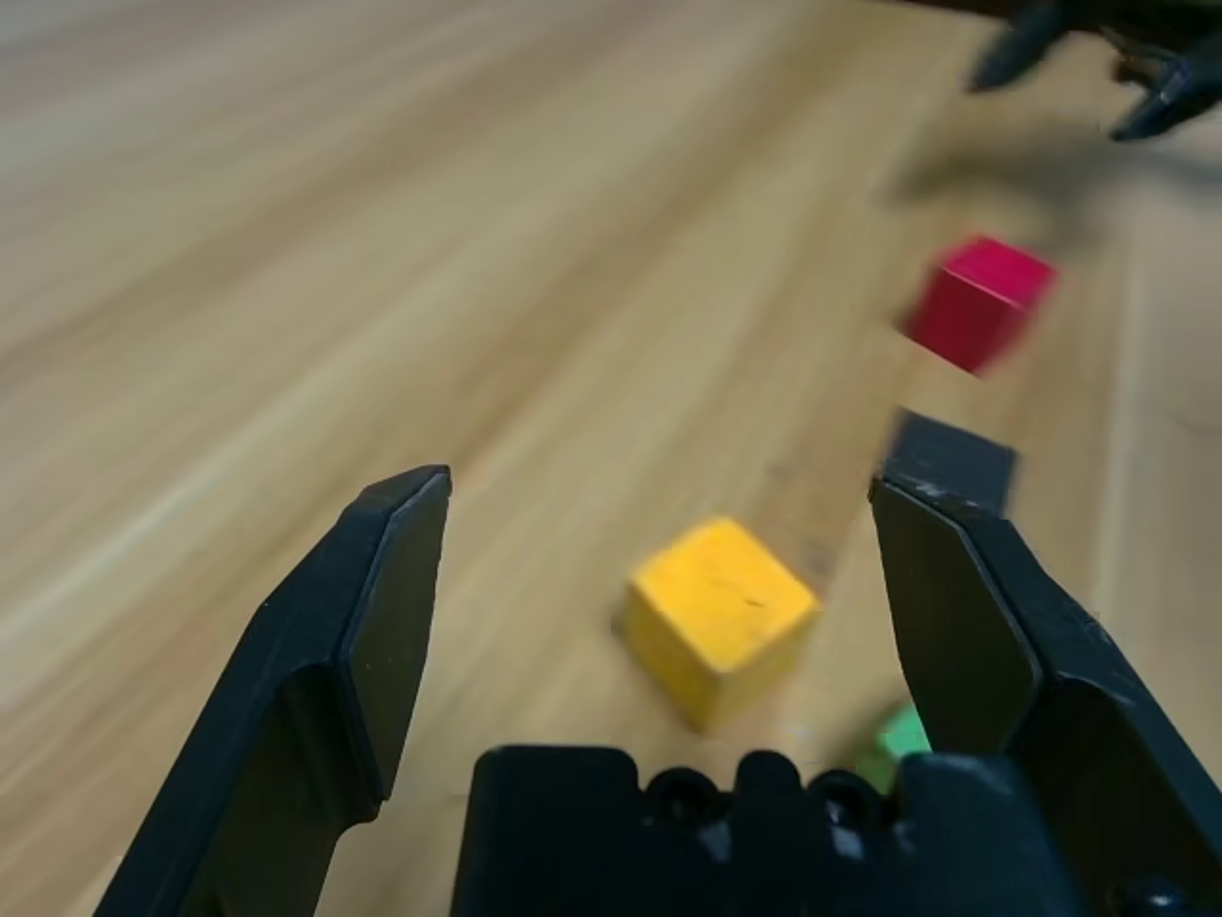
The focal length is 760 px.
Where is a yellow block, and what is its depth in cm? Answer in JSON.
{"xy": [716, 618], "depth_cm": 20.2}
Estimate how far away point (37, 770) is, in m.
0.207
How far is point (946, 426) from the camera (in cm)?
31.1
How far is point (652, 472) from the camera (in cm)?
29.1
